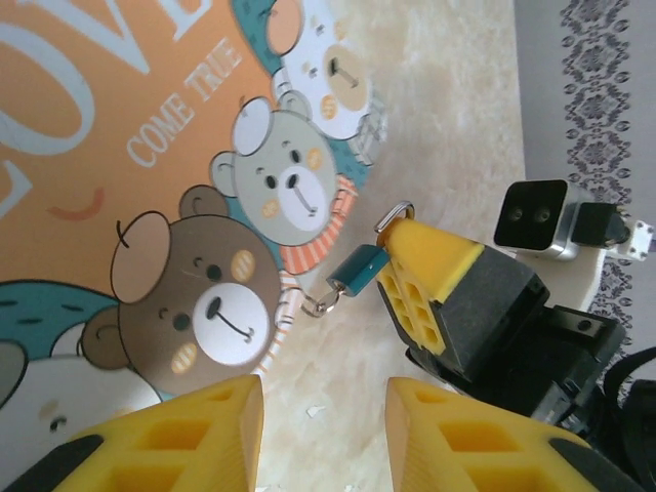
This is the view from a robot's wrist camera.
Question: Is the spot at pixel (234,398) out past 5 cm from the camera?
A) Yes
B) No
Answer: A) Yes

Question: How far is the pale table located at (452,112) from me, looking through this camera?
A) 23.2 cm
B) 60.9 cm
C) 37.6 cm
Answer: C) 37.6 cm

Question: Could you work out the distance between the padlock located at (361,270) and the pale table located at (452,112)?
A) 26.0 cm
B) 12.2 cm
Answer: A) 26.0 cm

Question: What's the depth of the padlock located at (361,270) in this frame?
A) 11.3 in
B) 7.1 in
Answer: B) 7.1 in

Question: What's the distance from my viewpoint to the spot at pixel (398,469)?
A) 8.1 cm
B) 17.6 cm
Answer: A) 8.1 cm

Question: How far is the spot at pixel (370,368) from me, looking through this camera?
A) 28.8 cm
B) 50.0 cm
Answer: A) 28.8 cm

